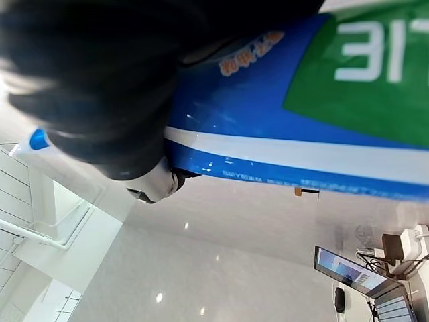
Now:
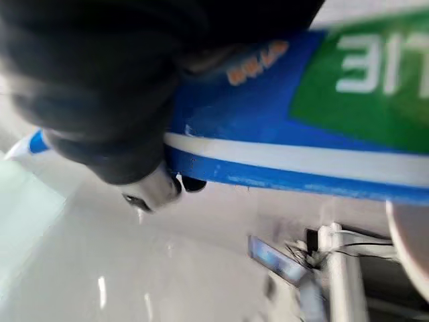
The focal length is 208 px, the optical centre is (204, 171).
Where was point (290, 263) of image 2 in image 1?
[366, 273]
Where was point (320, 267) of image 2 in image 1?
[407, 278]
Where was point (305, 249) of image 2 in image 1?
[384, 257]
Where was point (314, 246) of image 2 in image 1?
[397, 253]
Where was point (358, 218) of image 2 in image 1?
out of view
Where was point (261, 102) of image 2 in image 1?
moved
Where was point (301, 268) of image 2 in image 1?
[382, 279]
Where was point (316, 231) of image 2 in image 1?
[397, 236]
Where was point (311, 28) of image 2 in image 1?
moved
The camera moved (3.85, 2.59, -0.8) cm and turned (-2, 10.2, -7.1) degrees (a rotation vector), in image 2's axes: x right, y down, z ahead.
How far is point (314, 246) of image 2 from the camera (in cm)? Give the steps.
Same point in image 1: (397, 253)
Lens distortion: small
Without the rotation = (397, 253) rotated by (2, -10.2, 7.1) degrees = (326, 253)
Parallax in x = 326 - 314 = 12 px
Pixels from centre = 326 - 204 = 122 px
Depth = (focal length × move right - pixels from centre × move ahead) / parallax = (208 × 3.85 - 122 × (-0.8)) / 12 = (800.8 - (-97.6)) / 12 = 898.4 / 12 = 74.9 cm
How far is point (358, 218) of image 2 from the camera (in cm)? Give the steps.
Same point in image 1: out of view, so can't triangulate
Depth by eye ≈ 60.4 cm
